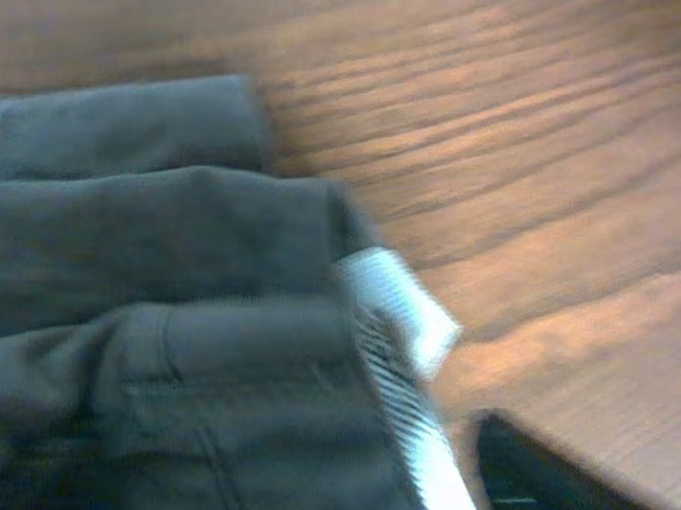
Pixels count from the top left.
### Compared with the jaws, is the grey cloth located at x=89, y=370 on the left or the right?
Left

